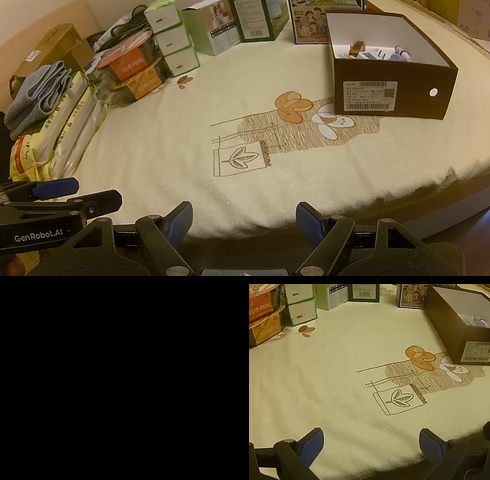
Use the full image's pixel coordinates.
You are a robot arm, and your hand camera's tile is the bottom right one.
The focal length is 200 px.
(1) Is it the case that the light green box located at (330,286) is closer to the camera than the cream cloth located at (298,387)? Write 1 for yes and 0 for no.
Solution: 0
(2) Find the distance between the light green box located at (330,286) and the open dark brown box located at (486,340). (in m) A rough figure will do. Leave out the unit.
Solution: 0.56
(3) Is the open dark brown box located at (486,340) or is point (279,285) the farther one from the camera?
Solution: point (279,285)
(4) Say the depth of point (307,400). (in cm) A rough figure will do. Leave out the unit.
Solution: 40
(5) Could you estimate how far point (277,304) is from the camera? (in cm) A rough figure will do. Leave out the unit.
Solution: 55
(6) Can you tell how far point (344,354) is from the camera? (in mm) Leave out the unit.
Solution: 511
